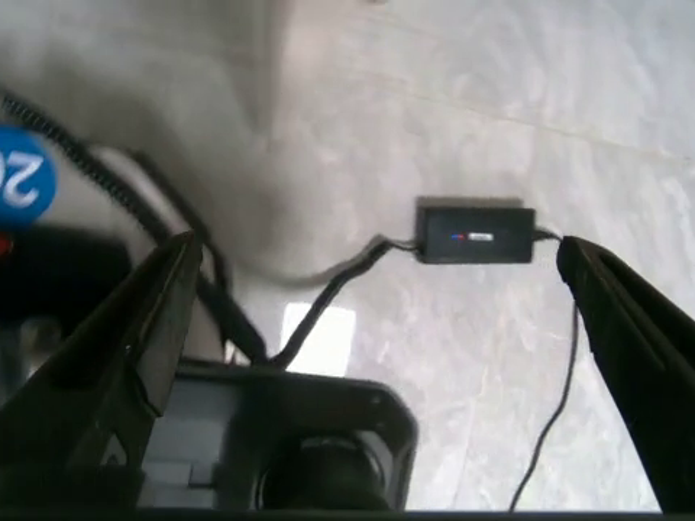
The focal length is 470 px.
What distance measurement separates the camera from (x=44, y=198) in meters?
0.494

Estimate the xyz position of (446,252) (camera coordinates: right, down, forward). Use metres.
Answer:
(0.168, -0.014, 0.802)

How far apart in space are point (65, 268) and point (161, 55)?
0.372 meters

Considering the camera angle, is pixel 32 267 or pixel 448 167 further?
pixel 448 167

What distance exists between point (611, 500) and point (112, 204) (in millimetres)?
1125

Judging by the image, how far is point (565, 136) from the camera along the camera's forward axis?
2.857 ft

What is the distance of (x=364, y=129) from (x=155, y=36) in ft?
1.128

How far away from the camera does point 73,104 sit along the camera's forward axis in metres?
0.694

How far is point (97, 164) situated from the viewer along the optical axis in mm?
503

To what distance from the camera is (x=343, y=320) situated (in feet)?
2.713

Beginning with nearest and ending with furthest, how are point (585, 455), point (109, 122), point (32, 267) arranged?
point (32, 267) < point (109, 122) < point (585, 455)

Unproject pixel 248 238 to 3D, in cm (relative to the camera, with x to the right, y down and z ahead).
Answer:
(-16.2, -3.7, 78.0)

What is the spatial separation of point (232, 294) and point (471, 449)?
55.0 centimetres

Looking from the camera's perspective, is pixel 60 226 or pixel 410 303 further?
pixel 410 303

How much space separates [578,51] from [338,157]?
484 mm

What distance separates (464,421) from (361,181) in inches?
19.62

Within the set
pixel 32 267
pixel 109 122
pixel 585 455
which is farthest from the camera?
pixel 585 455

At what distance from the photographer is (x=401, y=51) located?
78.1 cm

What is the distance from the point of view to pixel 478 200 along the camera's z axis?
2.785ft

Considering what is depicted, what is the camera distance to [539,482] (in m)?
0.968

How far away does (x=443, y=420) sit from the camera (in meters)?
0.900

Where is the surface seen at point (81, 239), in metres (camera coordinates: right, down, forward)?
(-0.286, -0.023, 0.511)
